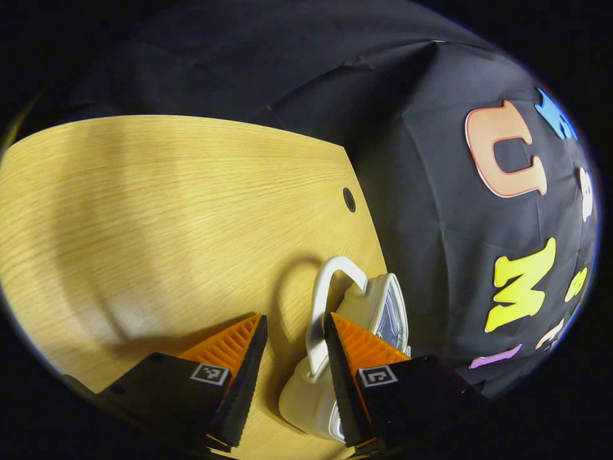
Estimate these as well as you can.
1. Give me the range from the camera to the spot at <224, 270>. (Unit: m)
0.115m or so.
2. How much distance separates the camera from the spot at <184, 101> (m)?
It's 0.325m away.
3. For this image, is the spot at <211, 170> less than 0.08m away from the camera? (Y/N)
N.
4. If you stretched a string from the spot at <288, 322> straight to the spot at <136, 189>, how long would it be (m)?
Close to 0.152m.
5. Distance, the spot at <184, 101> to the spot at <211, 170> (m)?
Somewhere around 0.433m.
